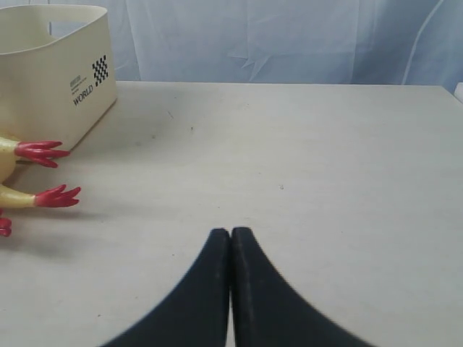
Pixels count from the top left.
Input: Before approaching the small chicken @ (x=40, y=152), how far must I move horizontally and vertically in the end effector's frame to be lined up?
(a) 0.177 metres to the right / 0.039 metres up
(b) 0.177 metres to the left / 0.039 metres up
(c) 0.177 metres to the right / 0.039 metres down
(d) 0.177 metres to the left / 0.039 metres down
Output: d
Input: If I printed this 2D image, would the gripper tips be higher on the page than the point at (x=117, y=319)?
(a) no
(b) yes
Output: b
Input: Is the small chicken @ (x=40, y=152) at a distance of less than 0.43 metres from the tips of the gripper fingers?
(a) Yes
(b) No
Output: a
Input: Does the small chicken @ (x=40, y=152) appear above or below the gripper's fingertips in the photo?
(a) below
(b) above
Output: b
